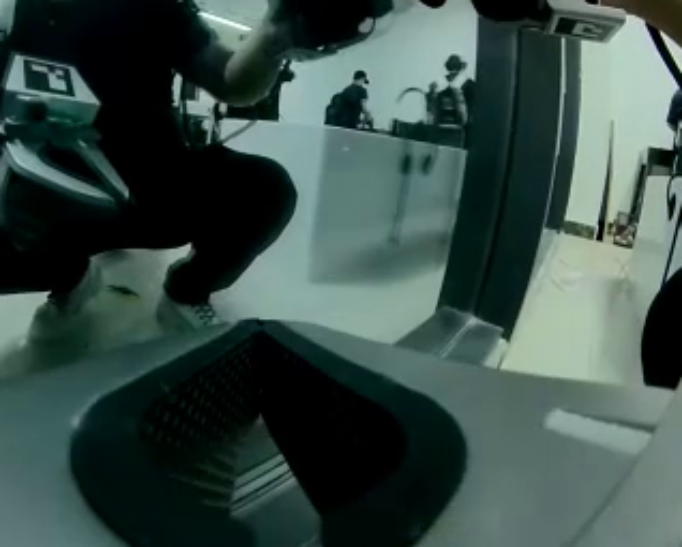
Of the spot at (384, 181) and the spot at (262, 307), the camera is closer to the spot at (262, 307).
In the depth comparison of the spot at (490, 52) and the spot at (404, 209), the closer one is the spot at (490, 52).
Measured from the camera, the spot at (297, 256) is 124 centimeters away.
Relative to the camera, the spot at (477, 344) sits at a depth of 73 centimeters.
